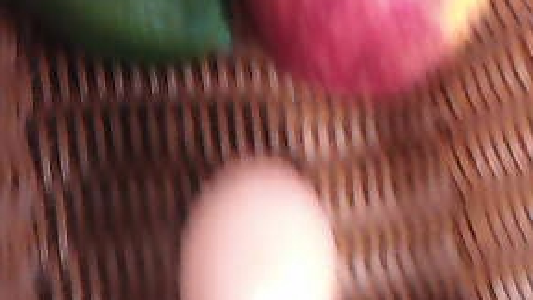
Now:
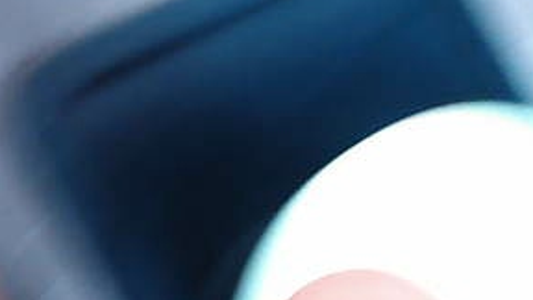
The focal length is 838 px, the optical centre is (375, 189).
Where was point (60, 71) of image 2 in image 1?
out of view
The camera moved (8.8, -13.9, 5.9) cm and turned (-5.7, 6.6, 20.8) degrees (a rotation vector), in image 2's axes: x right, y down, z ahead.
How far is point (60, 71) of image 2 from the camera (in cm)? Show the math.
Match in image 1: out of view, so can't triangulate
Estimated depth ≈ 26.6 cm
